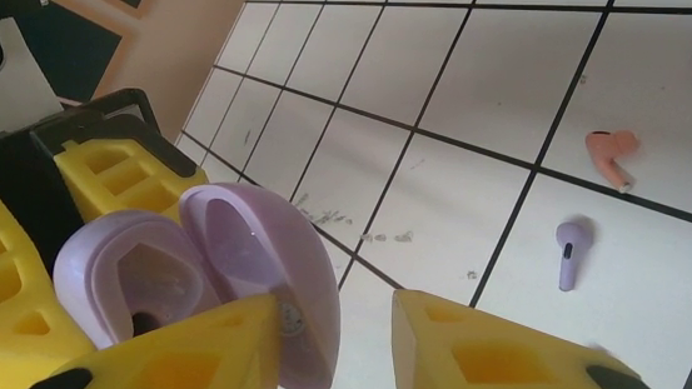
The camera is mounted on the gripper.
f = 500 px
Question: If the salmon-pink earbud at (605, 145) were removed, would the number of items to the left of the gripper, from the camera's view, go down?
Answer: no

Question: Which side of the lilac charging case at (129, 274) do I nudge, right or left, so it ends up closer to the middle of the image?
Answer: left

